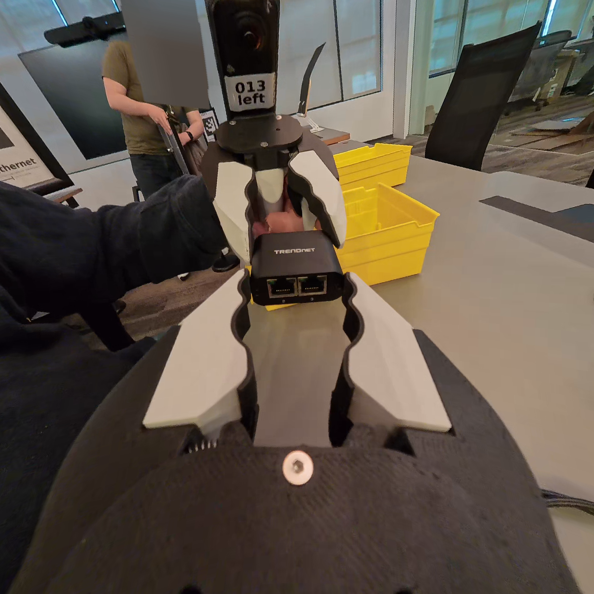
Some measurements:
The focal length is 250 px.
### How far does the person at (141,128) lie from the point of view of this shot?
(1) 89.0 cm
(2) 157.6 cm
2

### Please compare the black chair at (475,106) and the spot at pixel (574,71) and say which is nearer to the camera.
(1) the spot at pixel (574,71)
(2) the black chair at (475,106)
2

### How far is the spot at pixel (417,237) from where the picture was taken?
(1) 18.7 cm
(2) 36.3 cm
2

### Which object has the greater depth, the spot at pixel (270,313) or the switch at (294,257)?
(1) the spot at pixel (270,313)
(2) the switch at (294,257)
1

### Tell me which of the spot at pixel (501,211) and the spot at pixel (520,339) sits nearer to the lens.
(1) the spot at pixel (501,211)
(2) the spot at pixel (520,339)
2

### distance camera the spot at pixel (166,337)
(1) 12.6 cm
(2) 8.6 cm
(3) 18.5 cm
2

